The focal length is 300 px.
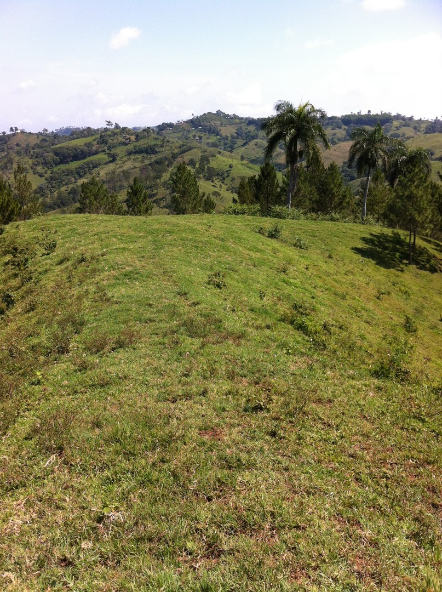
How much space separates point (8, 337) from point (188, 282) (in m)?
9.03

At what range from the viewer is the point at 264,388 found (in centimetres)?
973

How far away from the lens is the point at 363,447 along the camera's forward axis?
301 inches

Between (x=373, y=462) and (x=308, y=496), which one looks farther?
(x=373, y=462)

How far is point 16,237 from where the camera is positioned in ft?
90.5

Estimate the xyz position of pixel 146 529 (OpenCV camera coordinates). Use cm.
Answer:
(-133, 415, 527)

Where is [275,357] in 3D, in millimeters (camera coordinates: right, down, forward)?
(2178, 2450, 11773)

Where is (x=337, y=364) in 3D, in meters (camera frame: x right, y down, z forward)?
(4.84, 2.83, 12.30)

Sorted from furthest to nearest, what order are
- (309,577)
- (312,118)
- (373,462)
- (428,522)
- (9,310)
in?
(312,118) → (9,310) → (373,462) → (428,522) → (309,577)

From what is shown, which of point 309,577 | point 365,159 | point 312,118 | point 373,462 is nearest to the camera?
point 309,577

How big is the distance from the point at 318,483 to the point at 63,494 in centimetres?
535

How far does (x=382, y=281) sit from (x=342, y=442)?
24.4 meters

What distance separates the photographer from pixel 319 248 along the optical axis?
30.8 meters

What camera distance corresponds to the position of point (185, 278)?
17.5 m

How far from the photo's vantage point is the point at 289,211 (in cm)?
4078

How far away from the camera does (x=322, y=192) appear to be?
2239 inches

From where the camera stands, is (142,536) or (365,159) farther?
(365,159)

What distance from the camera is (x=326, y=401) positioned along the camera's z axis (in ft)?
30.9

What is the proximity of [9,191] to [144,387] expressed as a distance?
44.1 metres

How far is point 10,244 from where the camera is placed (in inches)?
1025

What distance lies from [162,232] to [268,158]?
27.6 metres

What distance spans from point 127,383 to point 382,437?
7661 millimetres

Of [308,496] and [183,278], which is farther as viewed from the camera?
[183,278]
